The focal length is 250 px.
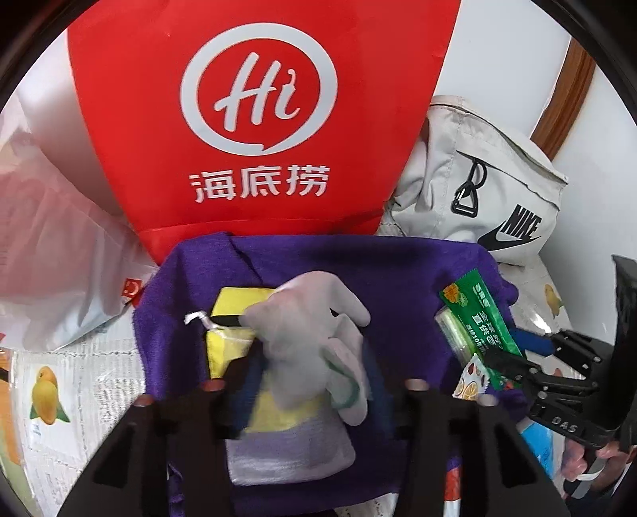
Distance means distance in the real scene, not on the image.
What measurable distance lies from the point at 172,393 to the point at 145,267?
0.13 m

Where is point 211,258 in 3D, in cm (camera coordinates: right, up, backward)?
(-8.3, 1.4, -18.4)

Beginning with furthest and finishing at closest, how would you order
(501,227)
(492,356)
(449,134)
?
(501,227) → (449,134) → (492,356)

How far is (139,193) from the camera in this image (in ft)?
0.44

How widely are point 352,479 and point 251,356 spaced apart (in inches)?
4.86

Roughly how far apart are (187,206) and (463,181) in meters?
0.26

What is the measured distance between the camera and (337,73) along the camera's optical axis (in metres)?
0.10

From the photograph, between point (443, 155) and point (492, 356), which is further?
point (443, 155)

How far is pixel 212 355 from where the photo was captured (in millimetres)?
151

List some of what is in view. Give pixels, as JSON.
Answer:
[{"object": "white wall", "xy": [513, 67]}]

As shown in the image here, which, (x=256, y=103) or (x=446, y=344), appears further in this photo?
(x=446, y=344)

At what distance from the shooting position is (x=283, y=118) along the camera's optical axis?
0.385 feet

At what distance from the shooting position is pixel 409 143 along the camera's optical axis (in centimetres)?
14.7

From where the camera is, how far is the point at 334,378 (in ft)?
0.46

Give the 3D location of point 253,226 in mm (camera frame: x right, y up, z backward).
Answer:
(-50, 40, -192)

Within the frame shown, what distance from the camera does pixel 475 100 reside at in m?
0.17

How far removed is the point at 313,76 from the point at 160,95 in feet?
0.27

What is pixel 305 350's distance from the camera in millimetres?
134
